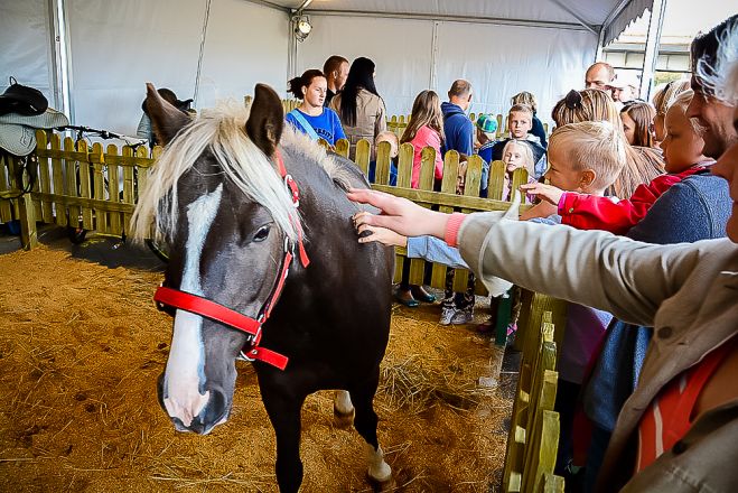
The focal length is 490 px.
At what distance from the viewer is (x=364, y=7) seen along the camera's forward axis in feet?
40.1

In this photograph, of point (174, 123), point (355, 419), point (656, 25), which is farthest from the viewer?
point (656, 25)

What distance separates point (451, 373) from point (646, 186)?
2.12 m

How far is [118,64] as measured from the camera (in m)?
7.65

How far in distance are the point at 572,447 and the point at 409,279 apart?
8.72 feet

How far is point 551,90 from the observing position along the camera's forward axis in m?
12.0

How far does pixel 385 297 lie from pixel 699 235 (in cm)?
117

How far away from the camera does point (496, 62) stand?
12.0 meters

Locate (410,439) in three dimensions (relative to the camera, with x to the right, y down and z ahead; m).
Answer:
(0.23, 1.09, 2.78)

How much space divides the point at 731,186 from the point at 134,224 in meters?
1.42

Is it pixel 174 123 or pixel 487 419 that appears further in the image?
pixel 487 419

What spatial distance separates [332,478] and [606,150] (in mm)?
2010

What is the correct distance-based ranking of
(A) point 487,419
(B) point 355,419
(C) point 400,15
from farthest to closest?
(C) point 400,15
(A) point 487,419
(B) point 355,419

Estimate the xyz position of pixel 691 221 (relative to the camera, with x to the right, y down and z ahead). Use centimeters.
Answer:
(86, -7, 132)

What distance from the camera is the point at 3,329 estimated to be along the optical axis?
3.65 metres

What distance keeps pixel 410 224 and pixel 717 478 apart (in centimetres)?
79

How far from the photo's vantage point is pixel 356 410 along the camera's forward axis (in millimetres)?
2322

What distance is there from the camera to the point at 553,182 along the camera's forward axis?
2.25 m

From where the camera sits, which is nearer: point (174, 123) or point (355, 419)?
point (174, 123)

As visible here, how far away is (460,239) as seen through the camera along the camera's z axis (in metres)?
1.17

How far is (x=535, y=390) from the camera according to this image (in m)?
1.42

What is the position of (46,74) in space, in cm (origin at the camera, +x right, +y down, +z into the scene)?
(-409, -218, 625)

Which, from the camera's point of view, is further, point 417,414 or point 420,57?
point 420,57
